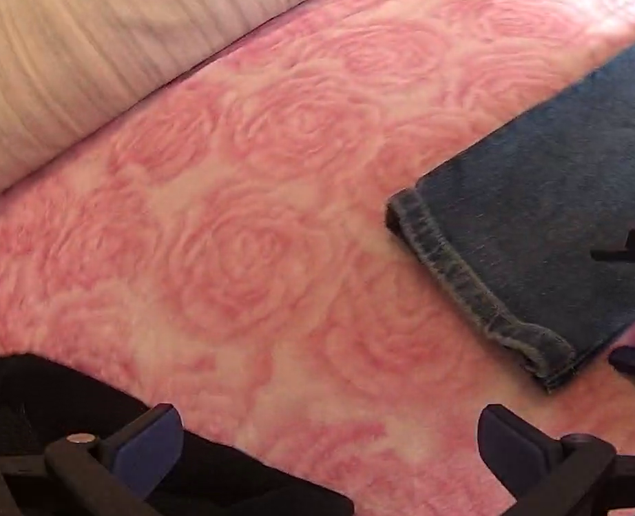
Along the viewing direction, how far away is the point at x=434, y=16?
44.9 centimeters
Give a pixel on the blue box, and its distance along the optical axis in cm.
not in the image
What distance is there between the point at x=162, y=177 and the dark garment near x=217, y=488?
27.4 centimeters
Locate a pink rose-patterned blanket with one point.
x=238, y=233
What's the distance from my viewpoint to the point at x=228, y=110?
45.2 centimeters
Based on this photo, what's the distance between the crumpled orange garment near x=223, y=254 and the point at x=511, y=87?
not in frame
